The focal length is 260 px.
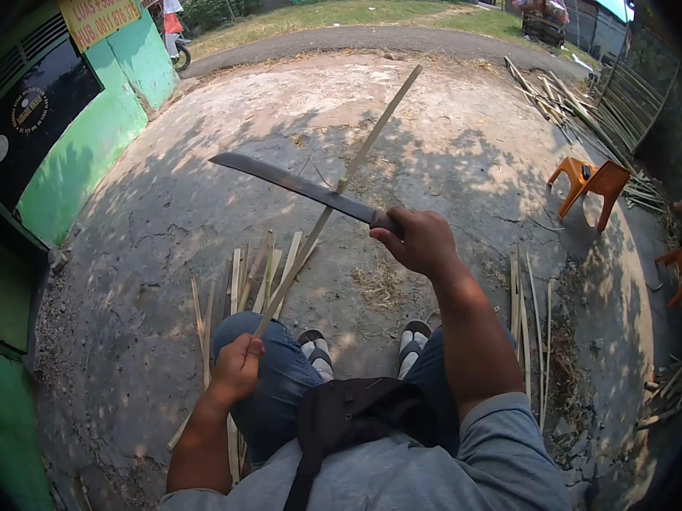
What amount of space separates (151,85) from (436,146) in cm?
264.5

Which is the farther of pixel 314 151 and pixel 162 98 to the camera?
pixel 162 98

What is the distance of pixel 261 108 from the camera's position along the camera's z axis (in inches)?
60.47

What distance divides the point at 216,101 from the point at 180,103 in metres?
0.561

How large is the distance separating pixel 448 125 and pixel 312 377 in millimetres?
1442

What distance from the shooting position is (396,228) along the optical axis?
38.4 centimetres

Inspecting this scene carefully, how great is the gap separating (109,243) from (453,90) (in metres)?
2.365

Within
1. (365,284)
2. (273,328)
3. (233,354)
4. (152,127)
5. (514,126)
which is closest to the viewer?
(233,354)

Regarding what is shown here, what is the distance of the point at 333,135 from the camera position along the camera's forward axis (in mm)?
1272

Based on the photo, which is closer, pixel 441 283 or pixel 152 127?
pixel 441 283

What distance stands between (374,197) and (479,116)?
39.72 inches

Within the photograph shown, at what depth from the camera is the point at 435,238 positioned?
368 millimetres

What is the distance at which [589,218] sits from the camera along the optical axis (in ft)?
2.910

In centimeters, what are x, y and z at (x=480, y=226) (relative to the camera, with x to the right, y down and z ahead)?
(56.4, -12.1, 95.1)

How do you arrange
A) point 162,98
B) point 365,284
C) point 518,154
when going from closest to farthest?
point 365,284, point 518,154, point 162,98

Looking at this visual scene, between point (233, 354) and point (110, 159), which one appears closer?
point (233, 354)

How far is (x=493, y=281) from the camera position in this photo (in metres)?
0.856

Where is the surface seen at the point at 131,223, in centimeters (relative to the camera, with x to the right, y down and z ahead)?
(-107.1, -16.8, 101.9)

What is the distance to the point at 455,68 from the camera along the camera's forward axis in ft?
5.579

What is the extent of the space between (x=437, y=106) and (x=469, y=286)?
4.901ft

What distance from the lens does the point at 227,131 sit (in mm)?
1388

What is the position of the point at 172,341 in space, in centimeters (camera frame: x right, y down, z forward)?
(-61.1, 31.1, 77.3)

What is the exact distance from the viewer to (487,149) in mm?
1156
